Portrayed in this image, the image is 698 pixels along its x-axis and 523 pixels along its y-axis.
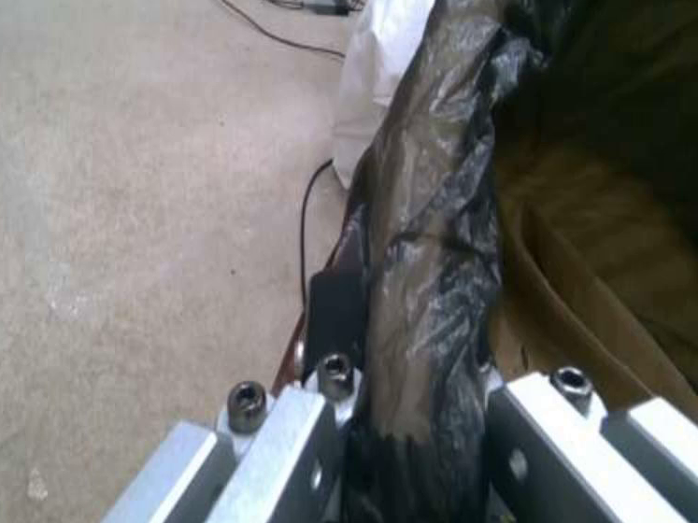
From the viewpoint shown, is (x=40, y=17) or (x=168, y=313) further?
(x=40, y=17)

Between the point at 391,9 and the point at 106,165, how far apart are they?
0.490 m

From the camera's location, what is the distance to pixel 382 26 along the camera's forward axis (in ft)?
1.997

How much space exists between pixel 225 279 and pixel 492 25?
22.08 inches

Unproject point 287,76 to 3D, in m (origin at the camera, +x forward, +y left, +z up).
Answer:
(1.057, 0.147, 0.329)

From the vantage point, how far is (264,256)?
2.237 ft

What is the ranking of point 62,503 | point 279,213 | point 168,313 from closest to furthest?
point 62,503 < point 168,313 < point 279,213

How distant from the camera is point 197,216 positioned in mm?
707

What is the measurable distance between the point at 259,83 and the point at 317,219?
373 millimetres

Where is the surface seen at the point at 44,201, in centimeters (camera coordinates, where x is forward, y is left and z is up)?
(65.5, 45.2, 6.7)

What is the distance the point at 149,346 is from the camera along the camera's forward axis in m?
0.545

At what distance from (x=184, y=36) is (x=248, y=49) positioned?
151 millimetres

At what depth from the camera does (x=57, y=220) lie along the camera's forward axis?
2.085 feet

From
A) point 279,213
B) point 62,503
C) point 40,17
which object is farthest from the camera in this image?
point 40,17

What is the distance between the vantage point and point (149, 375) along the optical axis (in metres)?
0.520

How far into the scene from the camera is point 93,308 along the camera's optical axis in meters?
0.561

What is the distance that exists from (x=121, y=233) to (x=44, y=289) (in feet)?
0.379

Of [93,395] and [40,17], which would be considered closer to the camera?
[93,395]

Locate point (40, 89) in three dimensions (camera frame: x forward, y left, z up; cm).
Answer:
(81.6, 57.5, 24.1)

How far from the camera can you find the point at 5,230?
0.606 meters

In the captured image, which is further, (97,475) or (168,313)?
(168,313)

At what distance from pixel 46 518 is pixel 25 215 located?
0.369 m

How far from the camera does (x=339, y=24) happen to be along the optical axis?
132.8 centimetres
